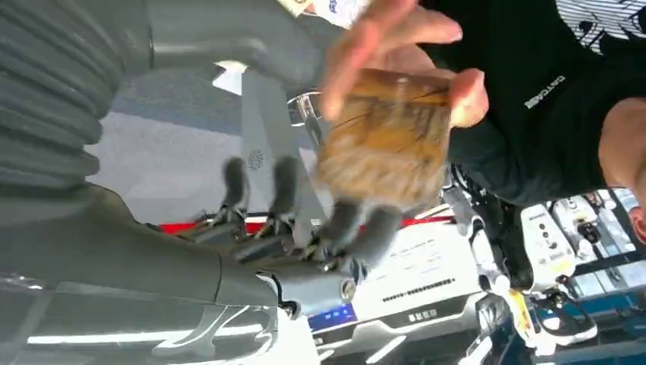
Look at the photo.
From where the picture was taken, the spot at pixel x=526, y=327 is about 176 cm away.
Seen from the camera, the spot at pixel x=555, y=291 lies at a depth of 181 cm.
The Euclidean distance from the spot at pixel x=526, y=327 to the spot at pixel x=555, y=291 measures 26 cm.
